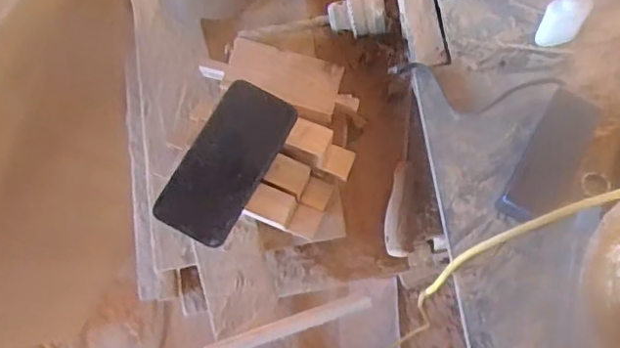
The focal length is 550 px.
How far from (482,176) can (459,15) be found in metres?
0.180

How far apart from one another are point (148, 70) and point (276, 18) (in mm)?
156

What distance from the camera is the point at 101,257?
1.180 metres

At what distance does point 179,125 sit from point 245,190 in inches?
5.47

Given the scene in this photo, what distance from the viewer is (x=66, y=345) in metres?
1.250

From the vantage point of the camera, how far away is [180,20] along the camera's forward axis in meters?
0.666

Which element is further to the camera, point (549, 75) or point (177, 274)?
point (177, 274)

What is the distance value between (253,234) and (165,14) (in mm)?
277

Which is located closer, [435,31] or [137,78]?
[435,31]

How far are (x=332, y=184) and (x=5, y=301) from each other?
652 mm

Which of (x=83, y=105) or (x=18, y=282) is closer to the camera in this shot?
(x=83, y=105)

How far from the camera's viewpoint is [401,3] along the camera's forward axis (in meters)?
0.603

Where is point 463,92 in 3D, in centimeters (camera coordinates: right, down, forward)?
(15.9, -8.4, 55.3)

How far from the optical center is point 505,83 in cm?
55.0

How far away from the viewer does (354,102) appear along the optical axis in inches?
23.77

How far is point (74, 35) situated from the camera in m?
0.814

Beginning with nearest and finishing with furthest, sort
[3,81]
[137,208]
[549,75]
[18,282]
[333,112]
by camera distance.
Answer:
[549,75]
[333,112]
[137,208]
[3,81]
[18,282]

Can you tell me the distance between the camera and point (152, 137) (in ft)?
2.147

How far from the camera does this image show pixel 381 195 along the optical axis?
64.7 centimetres

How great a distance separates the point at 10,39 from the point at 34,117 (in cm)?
12.2

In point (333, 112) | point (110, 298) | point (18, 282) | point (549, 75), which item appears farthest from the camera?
point (110, 298)

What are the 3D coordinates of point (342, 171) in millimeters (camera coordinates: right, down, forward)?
(36, -3, 587)

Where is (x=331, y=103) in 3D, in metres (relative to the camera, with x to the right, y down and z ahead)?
(0.024, -0.077, 0.601)
